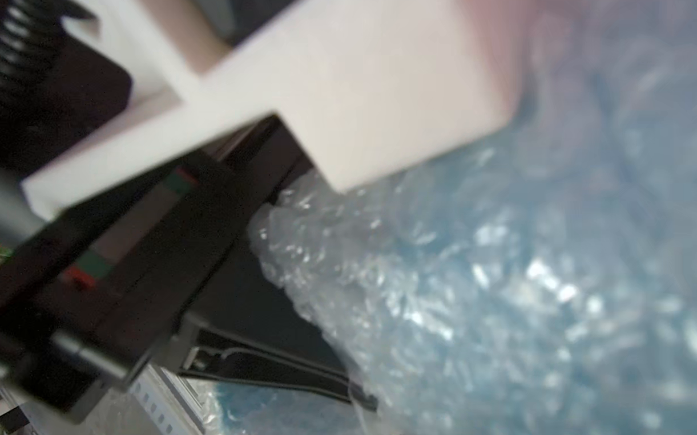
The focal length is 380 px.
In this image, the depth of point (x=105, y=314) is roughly 7.7 centimetres.
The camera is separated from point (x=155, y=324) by 7.9 centimetres.
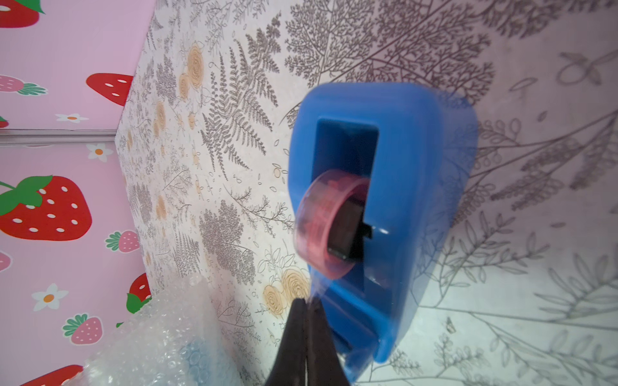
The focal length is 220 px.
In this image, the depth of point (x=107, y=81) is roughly 47.2 centimetres.
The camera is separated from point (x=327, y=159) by 8.3 centimetres.
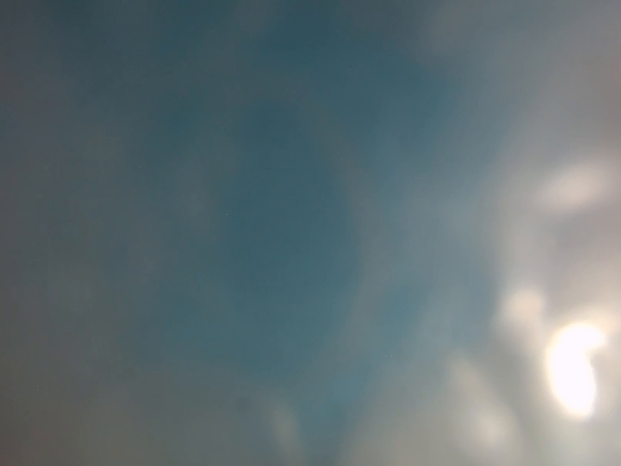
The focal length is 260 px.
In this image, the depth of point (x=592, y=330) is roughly 3.7 centimetres.
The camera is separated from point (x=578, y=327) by 3.8 centimetres.
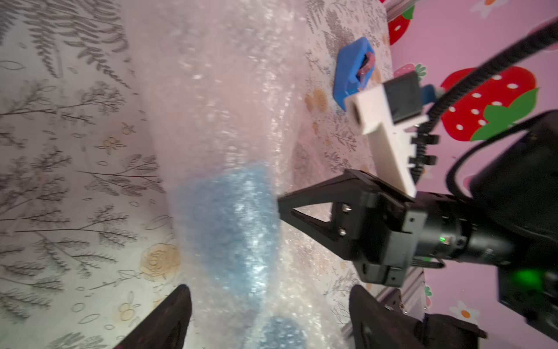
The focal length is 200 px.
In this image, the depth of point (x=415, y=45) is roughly 57.3 centimetres.
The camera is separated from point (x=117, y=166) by 16.1 centimetres.
